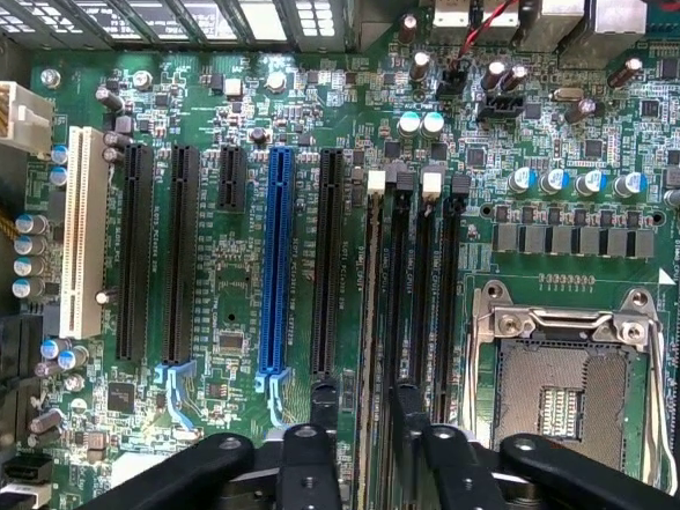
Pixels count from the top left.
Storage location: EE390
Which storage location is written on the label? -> The label gives the storage location as EE390.
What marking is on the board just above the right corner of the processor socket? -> There is a white triangle printed there.
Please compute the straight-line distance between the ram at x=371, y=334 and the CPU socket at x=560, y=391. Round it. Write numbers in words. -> three inches
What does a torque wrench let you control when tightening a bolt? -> How much twisting force is applied
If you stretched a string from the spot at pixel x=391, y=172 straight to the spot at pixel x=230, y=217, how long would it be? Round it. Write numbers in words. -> three inches
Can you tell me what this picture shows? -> A black gripper is positioned over a green computer motherboard that has expansion slots, memory slots and an empty processor socket.
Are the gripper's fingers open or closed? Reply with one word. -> Open
